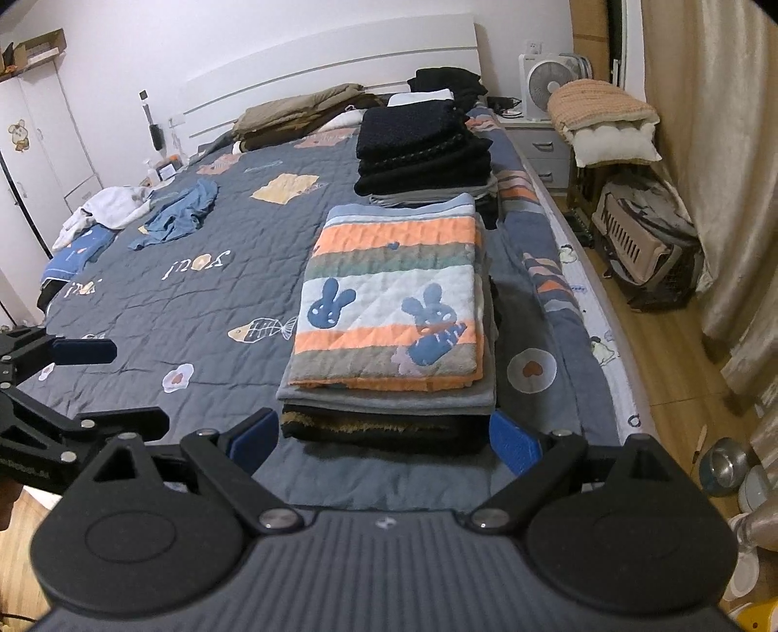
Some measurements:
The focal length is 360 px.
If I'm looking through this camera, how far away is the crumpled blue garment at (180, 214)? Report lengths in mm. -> 942
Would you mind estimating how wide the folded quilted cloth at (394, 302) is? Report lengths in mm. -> 189
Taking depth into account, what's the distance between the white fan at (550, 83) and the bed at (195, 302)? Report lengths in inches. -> 65.7
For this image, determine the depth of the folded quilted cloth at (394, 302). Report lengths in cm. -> 34.9
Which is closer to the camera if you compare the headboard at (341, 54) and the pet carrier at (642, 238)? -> pet carrier
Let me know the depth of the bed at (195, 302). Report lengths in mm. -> 617
